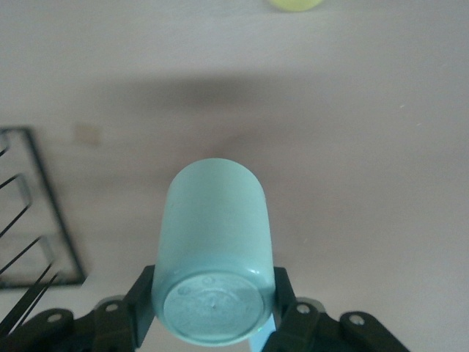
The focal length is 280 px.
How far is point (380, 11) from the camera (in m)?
0.27
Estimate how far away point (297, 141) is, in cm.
32.8
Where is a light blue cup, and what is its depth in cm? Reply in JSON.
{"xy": [214, 282], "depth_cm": 11.7}
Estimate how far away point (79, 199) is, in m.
0.35
